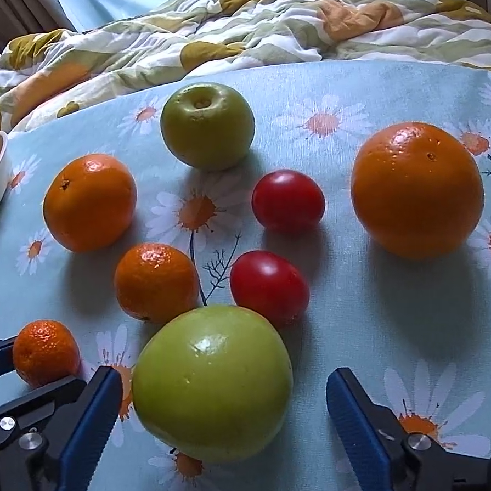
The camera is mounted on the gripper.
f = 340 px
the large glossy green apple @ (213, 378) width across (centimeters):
4.8
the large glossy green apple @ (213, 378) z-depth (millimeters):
90
